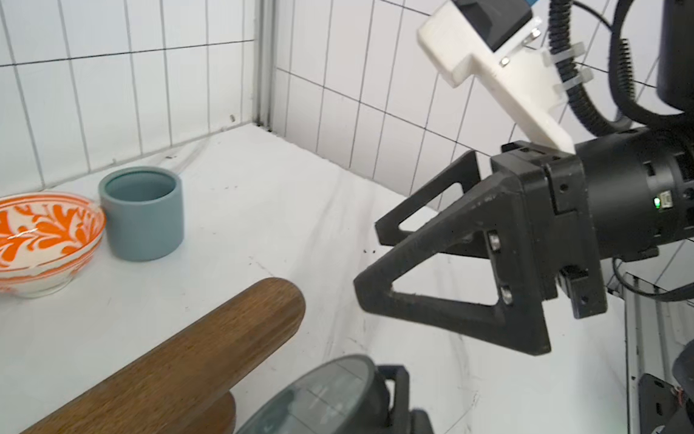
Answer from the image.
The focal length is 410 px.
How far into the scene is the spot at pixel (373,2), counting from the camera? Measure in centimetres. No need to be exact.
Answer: Somewhere near 66 centimetres.
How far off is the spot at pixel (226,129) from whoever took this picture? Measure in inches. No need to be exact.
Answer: About 31 inches.
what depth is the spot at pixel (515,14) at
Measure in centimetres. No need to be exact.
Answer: 17 centimetres from the camera.
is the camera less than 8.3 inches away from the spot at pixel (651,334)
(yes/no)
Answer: No
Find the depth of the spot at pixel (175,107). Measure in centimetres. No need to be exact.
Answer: Somewhere near 70 centimetres.
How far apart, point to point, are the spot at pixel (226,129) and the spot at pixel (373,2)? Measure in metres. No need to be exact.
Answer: It's about 0.35 metres.
